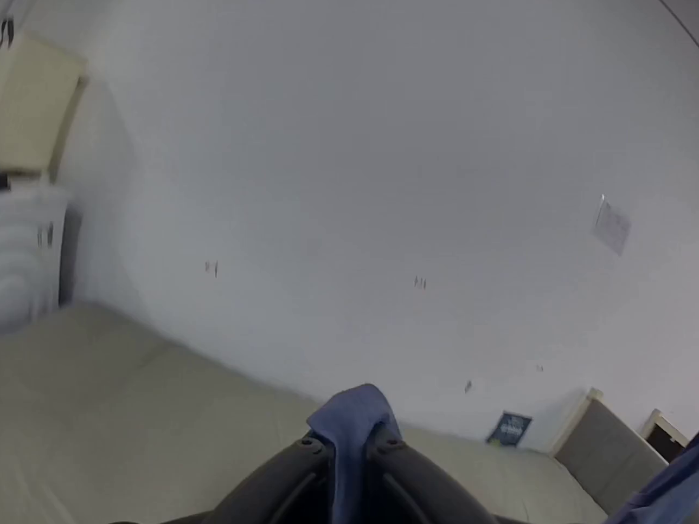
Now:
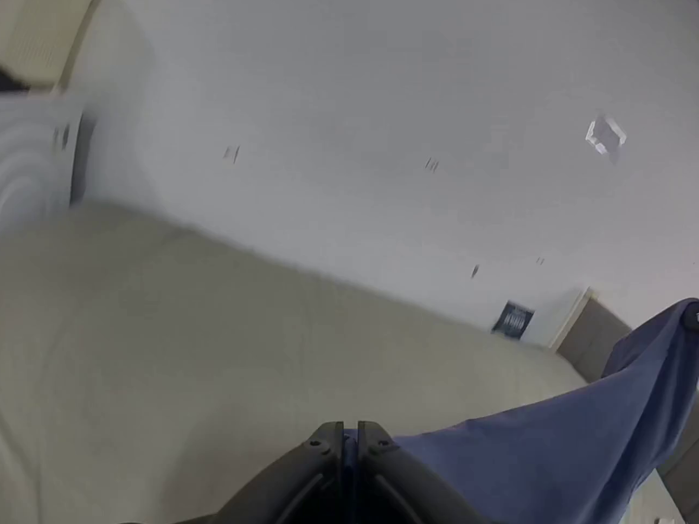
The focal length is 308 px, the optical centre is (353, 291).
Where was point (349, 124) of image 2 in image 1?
[333, 243]
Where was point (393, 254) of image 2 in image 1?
[381, 376]
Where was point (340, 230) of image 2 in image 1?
[325, 352]
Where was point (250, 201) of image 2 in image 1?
[234, 320]
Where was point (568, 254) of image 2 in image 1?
[569, 357]
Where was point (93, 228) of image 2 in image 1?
[81, 330]
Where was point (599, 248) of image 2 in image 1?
[602, 345]
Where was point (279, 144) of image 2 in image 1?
[261, 263]
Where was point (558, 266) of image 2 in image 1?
[558, 371]
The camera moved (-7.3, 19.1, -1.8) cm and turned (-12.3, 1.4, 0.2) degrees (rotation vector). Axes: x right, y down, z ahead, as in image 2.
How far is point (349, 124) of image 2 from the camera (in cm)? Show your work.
Match in image 1: (333, 243)
Lens distortion: too large to triangulate
Depth by eye ≈ 89.4 cm
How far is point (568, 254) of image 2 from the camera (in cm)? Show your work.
Match in image 1: (569, 357)
Lens distortion: too large to triangulate
Depth by eye ≈ 109.9 cm
